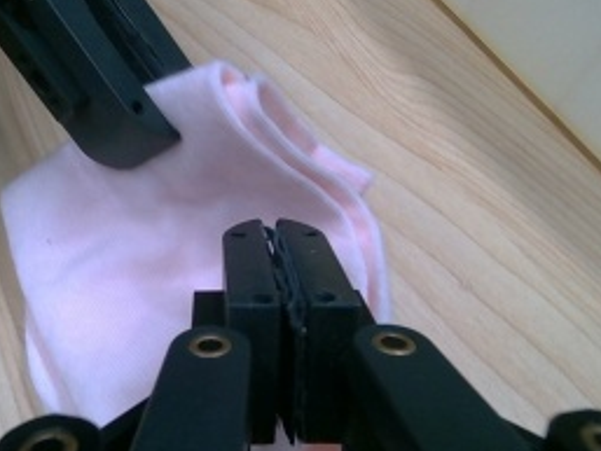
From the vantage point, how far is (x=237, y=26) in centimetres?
21.0

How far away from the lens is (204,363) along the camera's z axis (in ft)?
0.20

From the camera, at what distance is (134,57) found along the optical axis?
11.0 centimetres

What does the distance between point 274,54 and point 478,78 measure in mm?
82

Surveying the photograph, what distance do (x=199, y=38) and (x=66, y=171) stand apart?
0.12 m

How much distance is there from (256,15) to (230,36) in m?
0.02

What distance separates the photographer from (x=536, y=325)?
0.16 meters

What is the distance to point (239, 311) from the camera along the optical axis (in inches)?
2.65

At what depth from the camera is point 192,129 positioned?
99 mm

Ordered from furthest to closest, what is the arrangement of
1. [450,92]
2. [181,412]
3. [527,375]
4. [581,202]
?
[450,92], [581,202], [527,375], [181,412]

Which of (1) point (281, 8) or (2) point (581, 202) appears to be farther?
(1) point (281, 8)

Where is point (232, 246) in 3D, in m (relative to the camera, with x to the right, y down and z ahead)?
(-0.011, 0.003, 0.083)

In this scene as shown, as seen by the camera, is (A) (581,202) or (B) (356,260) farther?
(A) (581,202)

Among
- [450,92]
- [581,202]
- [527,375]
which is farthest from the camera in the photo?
[450,92]

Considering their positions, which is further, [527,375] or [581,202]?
[581,202]

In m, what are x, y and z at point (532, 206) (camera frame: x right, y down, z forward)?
(0.076, -0.006, 0.182)

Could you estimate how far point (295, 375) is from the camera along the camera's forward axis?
0.233ft

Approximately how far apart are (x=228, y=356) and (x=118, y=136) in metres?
0.06

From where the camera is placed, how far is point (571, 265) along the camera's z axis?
0.17 m

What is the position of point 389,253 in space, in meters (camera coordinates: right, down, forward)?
(0.026, 0.009, 0.160)

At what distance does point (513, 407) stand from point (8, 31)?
0.15 meters

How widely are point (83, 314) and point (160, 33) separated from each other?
67mm

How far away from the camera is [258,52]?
20.3cm
